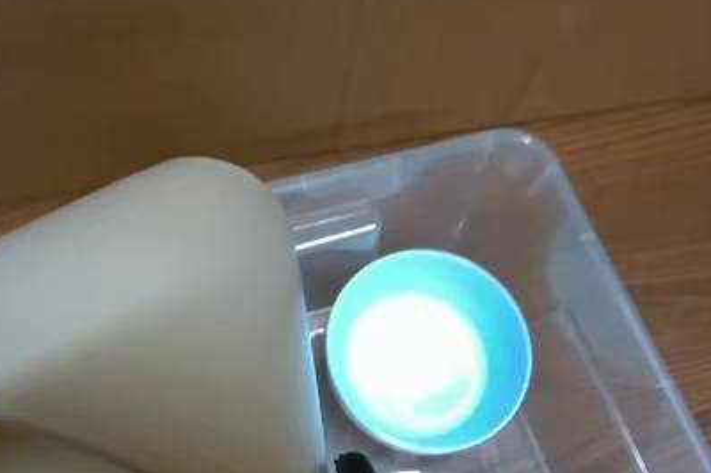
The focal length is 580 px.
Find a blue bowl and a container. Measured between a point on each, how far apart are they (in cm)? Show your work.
Blue bowl: pixel (425, 336), depth ~ 36.6 cm
Container: pixel (599, 456), depth ~ 33.4 cm
Difference in the image plane ~ 11.7 cm
Depth difference = 36.6 - 33.4 = 3.2 cm
Straight-line distance = sqrt(difference in the image plane**2 + depth difference**2) = sqrt(11.7**2 + 3.2**2) = 12.1 cm
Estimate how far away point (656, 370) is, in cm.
27.1
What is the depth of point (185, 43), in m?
0.324
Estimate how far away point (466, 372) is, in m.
0.363
